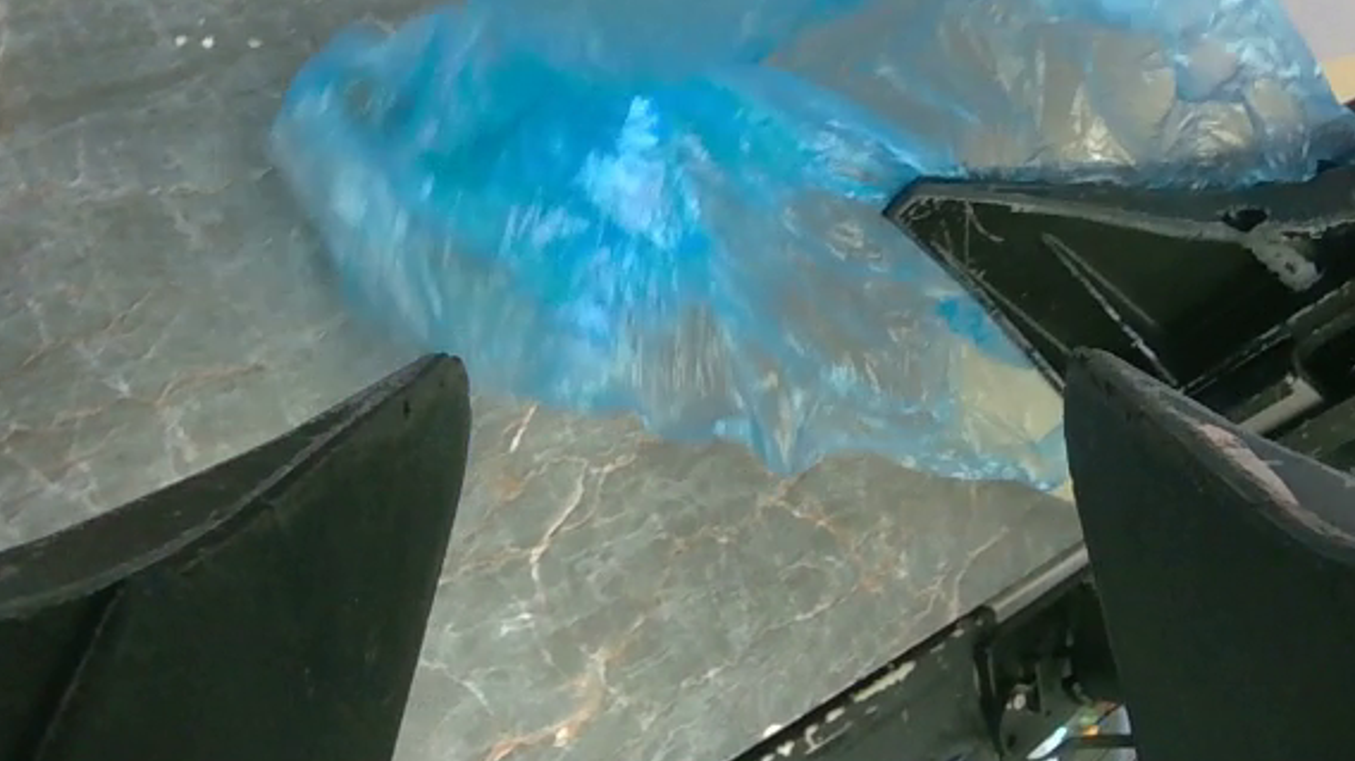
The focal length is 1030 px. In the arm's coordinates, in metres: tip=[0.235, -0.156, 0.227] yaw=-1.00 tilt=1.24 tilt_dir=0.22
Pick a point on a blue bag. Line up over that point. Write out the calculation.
Blue bag: pixel (599, 161)
Where the gripper would land: (233, 423)
Offset right in the picture ≈ 0.045 m
Offset up in the picture ≈ 0.064 m
Picture right, in the arm's axes = (cos(yaw), sin(yaw)) = (cos(-1.00), sin(-1.00)) = (0.540, -0.841)
Picture up, in the arm's axes = (-sin(yaw), cos(yaw)) = (0.841, 0.540)
Move = offset right · picture right + offset up · picture up = 0.045 · (0.540, -0.841) + 0.064 · (0.841, 0.540) = (0.078, -0.003) m
New position = tip + move = (0.235, -0.156) + (0.078, -0.003) = (0.313, -0.159) m
Distance to move = √(0.078² + (-0.003)²) = 0.078 m
Lined up already (within 0.02 m)? 0.078 ≥ 0.02, so no
